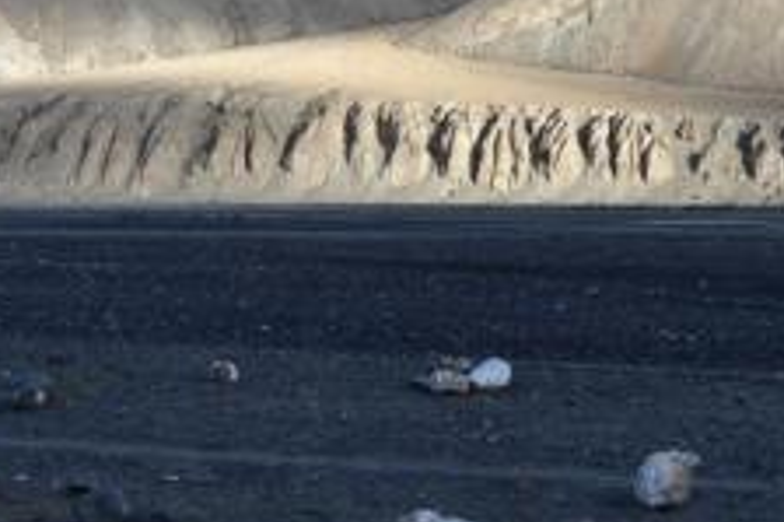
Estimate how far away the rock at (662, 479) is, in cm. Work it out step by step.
Edge pixels: (633, 478), (698, 478)
Actual size ≈ 27.0 cm
Apparent size = 698 − 633 = 65 px
Focal length ≈ 2240 px
Depth = focal length × actual size ÷ apparent size = 2240 × 27.0 ÷ 65 = 930.5 cm
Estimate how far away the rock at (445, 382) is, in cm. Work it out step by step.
Edge pixels: (412, 381), (471, 381)
Actual size ≈ 35.5 cm
Apparent size = 471 − 412 = 59 px
Depth = focal length × actual size ÷ apparent size = 2240 × 35.5 ÷ 59 = 1347.8 cm
